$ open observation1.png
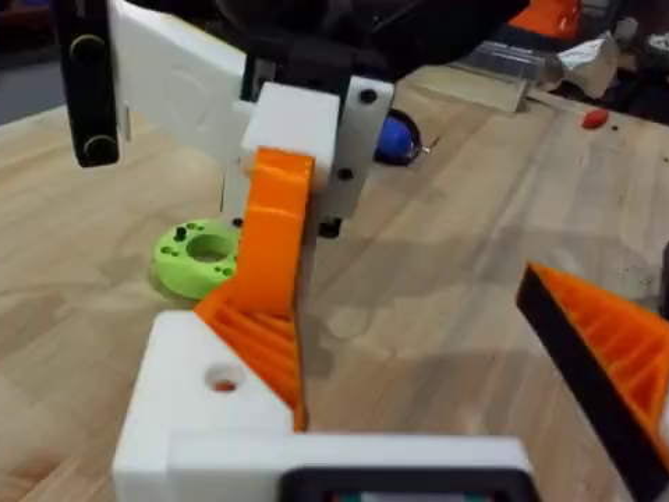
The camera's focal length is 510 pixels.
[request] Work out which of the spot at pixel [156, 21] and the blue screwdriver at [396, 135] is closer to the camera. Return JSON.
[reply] {"answer": "spot at pixel [156, 21]"}
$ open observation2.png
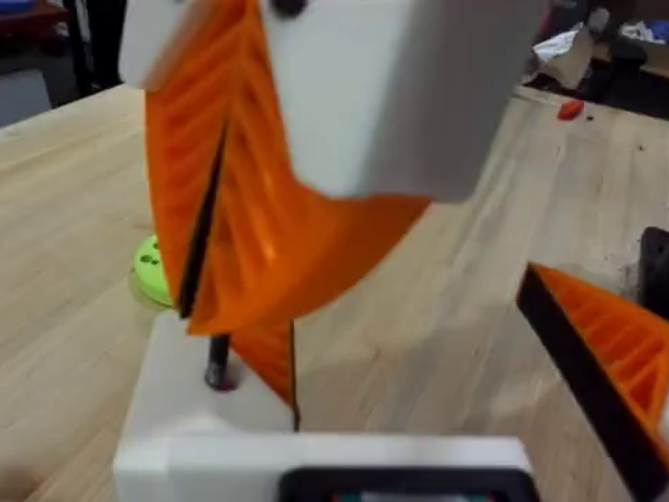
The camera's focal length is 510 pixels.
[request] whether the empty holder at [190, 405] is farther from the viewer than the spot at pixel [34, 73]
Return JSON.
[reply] {"answer": false}
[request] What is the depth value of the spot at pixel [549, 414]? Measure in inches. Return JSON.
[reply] {"answer_in": 14.1}
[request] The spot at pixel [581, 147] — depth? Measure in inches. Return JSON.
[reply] {"answer_in": 29.0}
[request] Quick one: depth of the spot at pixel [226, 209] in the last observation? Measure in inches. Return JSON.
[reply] {"answer_in": 4.7}
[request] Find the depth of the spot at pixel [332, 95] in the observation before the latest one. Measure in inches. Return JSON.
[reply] {"answer_in": 8.2}
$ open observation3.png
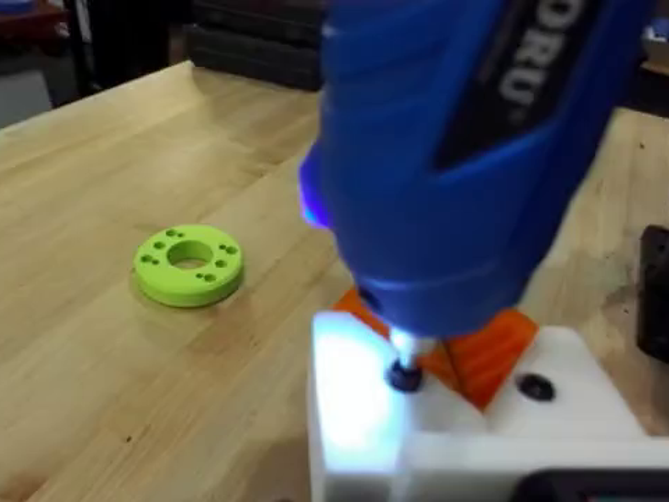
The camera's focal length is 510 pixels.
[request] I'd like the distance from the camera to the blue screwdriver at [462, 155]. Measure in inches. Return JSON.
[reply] {"answer_in": 3.8}
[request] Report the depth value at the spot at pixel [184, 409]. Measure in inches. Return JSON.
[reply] {"answer_in": 12.6}
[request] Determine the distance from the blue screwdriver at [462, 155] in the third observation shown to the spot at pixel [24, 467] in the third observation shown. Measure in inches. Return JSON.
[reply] {"answer_in": 12.0}
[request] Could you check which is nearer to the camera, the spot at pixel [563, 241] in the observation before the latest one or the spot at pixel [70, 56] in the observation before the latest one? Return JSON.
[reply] {"answer": "spot at pixel [563, 241] in the observation before the latest one"}
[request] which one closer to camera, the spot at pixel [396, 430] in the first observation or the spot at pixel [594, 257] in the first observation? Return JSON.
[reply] {"answer": "spot at pixel [396, 430] in the first observation"}
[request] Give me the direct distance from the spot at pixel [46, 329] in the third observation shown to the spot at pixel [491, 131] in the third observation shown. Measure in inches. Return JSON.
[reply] {"answer_in": 14.3}
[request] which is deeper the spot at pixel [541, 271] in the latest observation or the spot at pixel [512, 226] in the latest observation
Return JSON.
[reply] {"answer": "spot at pixel [541, 271] in the latest observation"}
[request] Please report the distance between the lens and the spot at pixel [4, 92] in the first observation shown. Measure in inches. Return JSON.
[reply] {"answer_in": 53.6}
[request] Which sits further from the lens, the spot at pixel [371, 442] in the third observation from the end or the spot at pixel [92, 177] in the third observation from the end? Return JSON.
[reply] {"answer": "spot at pixel [92, 177] in the third observation from the end"}
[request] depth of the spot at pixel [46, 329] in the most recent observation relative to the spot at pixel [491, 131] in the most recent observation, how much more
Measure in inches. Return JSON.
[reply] {"answer_in": 10.2}
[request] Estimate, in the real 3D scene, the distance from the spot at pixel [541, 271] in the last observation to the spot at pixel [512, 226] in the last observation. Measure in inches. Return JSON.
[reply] {"answer_in": 16.2}
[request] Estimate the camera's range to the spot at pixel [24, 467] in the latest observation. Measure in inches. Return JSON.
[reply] {"answer_in": 10.8}
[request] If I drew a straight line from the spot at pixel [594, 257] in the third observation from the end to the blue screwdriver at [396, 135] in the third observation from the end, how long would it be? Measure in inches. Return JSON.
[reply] {"answer_in": 9.7}
